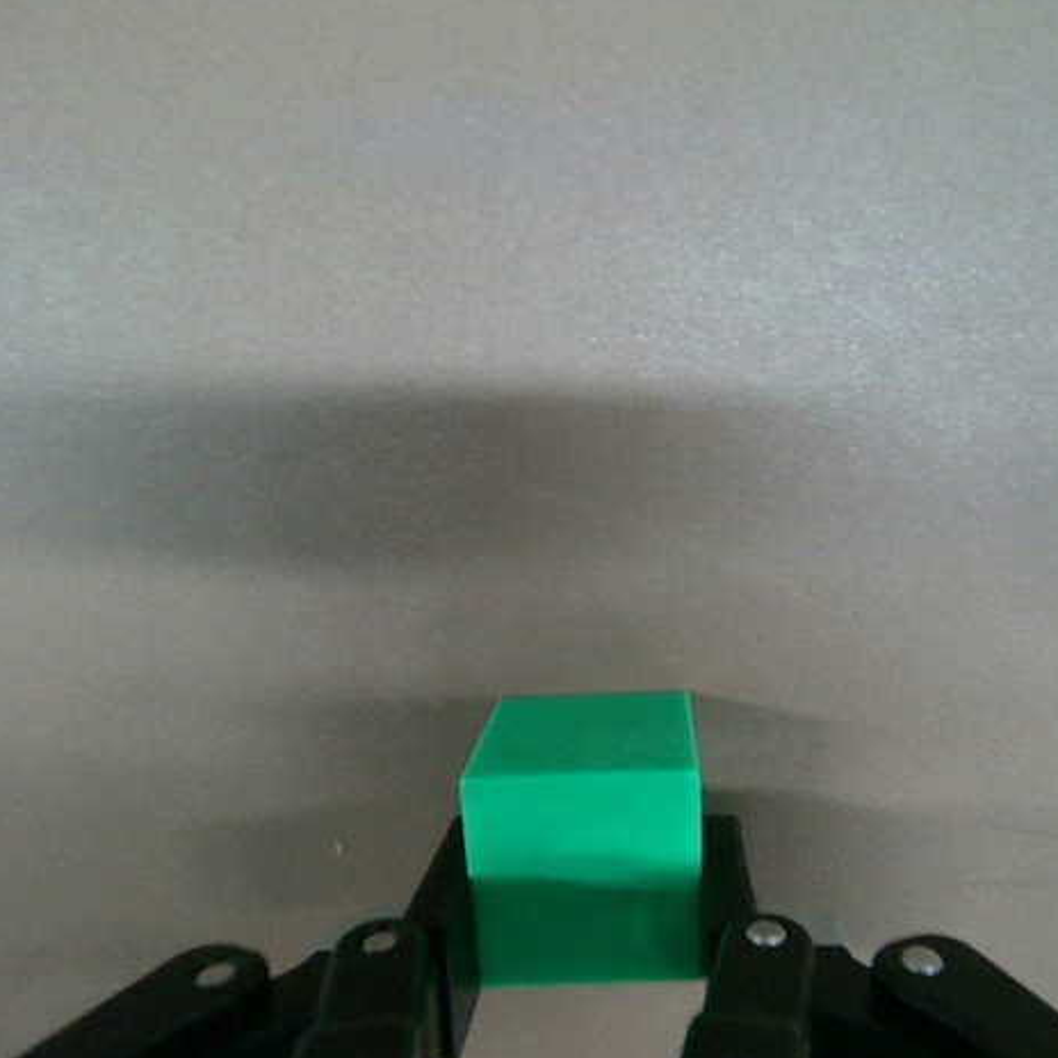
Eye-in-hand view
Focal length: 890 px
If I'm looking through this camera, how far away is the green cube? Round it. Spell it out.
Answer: Thirteen centimetres
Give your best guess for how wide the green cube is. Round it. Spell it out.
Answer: Three centimetres
